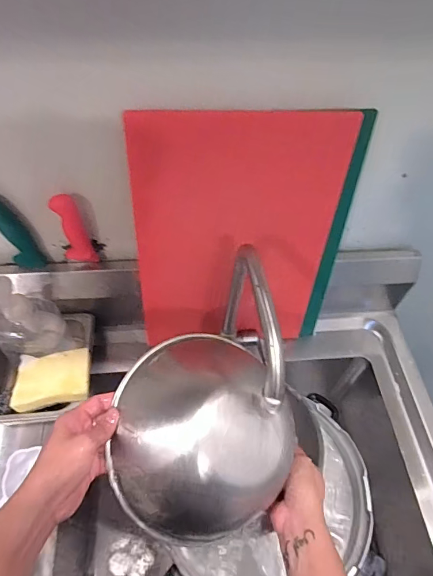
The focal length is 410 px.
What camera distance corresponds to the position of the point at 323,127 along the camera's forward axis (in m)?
0.474

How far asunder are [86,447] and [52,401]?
0.588 feet

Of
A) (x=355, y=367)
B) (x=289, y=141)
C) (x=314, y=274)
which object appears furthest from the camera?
(x=355, y=367)

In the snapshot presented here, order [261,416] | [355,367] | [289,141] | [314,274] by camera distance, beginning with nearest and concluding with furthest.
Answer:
[261,416]
[289,141]
[314,274]
[355,367]

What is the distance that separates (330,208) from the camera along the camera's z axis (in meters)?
0.532

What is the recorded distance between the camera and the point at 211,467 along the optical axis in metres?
0.390

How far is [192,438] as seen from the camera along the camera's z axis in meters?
0.397

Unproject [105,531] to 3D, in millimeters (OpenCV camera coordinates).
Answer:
(-196, 430, 722)

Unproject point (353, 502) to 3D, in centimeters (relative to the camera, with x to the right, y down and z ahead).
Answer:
(20.6, 32.3, 61.4)

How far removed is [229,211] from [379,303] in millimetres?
384

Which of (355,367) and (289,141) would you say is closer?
(289,141)

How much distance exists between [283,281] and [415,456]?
33.2 centimetres

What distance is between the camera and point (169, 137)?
0.461 m

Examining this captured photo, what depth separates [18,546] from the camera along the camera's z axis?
13.22 inches

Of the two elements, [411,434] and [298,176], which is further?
[411,434]

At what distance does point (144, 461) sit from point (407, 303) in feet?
4.271

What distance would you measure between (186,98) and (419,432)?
82.4cm

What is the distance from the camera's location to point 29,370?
0.569m

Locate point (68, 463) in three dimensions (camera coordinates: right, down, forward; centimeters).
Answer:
(-13.5, 16.1, 37.4)

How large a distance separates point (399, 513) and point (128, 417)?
0.486 meters

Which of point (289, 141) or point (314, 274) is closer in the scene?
point (289, 141)

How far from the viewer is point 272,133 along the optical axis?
483mm

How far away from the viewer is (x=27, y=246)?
0.572 m
